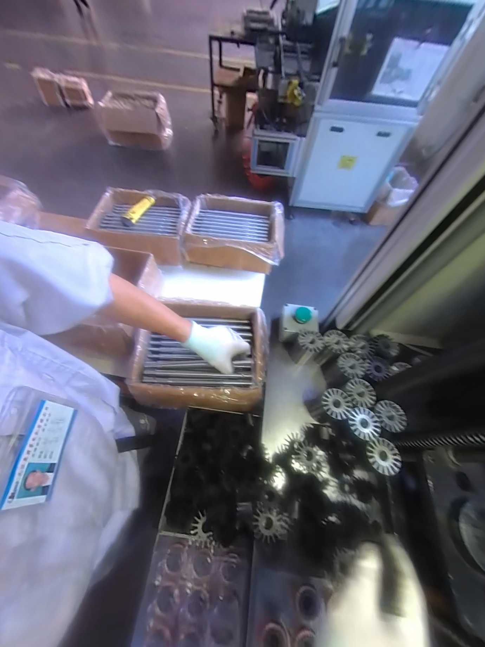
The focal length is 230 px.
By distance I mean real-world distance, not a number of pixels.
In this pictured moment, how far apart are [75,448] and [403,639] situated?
1.182 feet

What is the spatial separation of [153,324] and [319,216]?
2.162 meters

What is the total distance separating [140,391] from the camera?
1.558 feet

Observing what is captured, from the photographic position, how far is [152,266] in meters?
0.598

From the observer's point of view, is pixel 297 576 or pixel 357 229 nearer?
pixel 297 576

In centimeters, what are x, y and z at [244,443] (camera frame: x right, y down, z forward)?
(0.4, 23.2, 44.8)

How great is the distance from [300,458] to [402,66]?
2.220 m

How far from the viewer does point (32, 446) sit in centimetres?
21.9

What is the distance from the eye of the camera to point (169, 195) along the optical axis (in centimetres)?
80.9

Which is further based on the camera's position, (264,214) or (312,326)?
(264,214)

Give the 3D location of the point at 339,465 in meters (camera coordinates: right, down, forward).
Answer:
(0.182, 0.266, 0.435)

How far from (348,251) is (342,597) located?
1.854 meters

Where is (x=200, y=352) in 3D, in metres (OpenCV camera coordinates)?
(-0.080, 0.055, 0.443)

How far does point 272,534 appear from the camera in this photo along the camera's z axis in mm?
369

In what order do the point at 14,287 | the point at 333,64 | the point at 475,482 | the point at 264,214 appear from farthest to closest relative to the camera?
the point at 333,64
the point at 264,214
the point at 475,482
the point at 14,287

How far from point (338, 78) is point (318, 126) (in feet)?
1.287

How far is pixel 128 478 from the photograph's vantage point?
0.429 metres

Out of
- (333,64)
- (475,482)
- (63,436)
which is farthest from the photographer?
(333,64)

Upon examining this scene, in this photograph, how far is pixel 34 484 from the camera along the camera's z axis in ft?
0.713

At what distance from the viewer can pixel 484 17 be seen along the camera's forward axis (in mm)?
1196

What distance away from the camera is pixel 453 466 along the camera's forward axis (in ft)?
1.161

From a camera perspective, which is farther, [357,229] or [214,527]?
[357,229]

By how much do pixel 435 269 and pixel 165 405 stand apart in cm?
55.3
